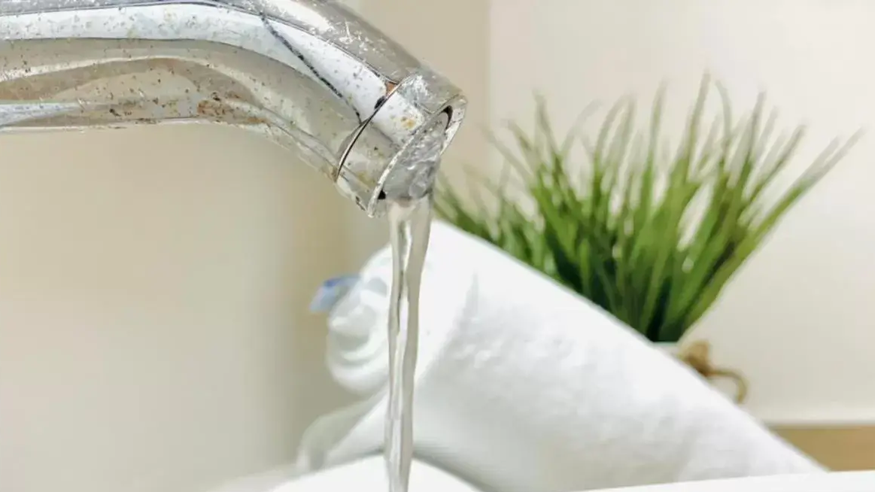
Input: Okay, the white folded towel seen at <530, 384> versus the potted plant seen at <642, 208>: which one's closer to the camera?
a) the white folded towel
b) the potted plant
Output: a) the white folded towel
